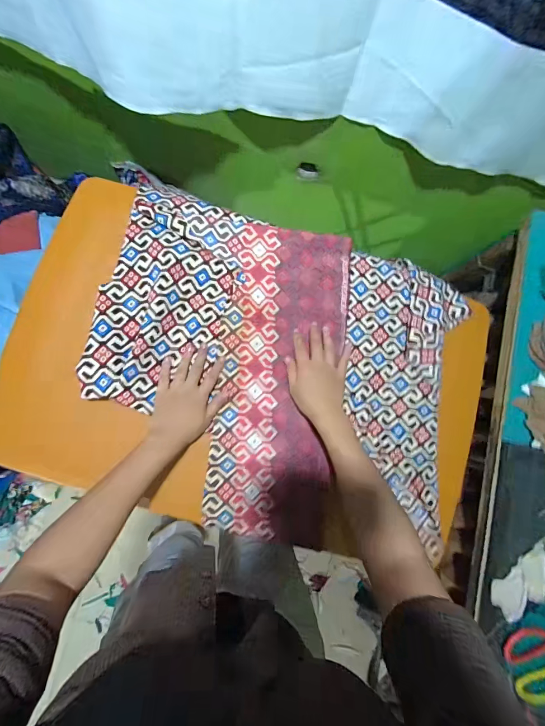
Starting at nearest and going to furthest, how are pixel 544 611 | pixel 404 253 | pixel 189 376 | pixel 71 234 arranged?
pixel 189 376
pixel 71 234
pixel 544 611
pixel 404 253

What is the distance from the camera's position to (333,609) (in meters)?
1.138

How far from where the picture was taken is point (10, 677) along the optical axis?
8.67 inches

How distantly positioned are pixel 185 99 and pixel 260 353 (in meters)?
0.494

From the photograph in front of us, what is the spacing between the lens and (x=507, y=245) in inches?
33.15

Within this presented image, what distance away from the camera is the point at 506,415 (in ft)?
2.291

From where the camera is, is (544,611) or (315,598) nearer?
(544,611)

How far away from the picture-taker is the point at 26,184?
741mm

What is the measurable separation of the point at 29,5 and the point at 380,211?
849 mm

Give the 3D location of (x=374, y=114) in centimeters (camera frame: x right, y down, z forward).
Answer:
(20.4, -50.2, 68.8)

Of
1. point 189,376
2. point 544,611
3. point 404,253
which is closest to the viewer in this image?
point 189,376

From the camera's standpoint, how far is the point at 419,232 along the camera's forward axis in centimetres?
106.8

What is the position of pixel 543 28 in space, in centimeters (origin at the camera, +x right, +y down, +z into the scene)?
(37.2, -46.1, 47.0)

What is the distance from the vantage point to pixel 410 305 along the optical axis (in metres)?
0.569

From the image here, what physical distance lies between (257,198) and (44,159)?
68.3cm

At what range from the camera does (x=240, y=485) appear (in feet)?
1.720

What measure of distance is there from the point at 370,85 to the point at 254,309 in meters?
0.479

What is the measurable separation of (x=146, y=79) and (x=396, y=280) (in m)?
0.568

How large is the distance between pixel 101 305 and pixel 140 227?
13.9cm

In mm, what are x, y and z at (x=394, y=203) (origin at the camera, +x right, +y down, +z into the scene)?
(339, -444, 951)

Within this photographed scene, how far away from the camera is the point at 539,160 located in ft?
2.227

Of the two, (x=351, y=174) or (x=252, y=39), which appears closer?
(x=252, y=39)
